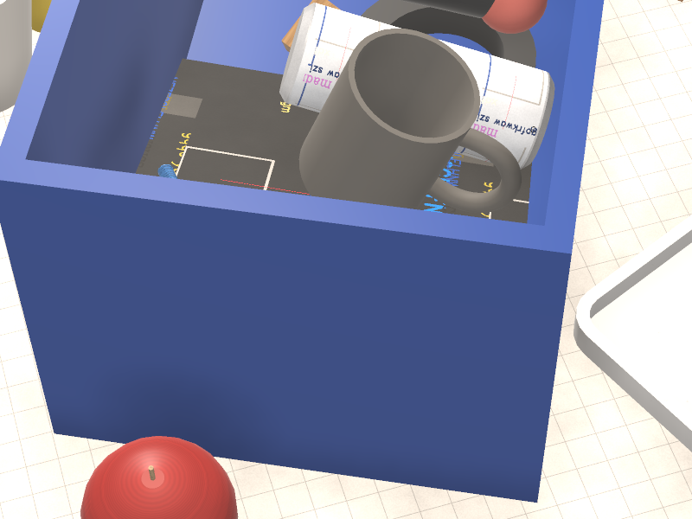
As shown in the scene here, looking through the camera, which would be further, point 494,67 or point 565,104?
point 494,67

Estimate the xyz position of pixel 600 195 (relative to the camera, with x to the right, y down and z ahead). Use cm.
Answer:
(14.8, -3.8, 114.0)

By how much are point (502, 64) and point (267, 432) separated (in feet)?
0.735

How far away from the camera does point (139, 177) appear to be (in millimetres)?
871

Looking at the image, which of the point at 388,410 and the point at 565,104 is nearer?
the point at 565,104

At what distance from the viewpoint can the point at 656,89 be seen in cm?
118.7

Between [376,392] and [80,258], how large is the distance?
0.530ft

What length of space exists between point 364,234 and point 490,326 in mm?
82

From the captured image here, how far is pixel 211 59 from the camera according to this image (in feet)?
3.943

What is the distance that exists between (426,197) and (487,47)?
0.238 meters

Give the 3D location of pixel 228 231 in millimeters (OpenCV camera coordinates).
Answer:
(-52, -13, 873)

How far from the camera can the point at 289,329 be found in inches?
36.57

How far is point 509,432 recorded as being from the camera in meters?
0.969

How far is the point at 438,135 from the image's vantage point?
0.962 meters

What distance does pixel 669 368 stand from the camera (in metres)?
1.065

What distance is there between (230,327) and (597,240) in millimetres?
275

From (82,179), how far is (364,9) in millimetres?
396

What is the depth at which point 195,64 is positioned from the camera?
107.6cm

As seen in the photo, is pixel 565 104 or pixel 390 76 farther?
pixel 390 76

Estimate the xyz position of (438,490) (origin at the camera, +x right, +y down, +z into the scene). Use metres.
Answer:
(0.049, 0.121, 1.026)

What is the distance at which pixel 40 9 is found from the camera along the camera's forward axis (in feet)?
3.945
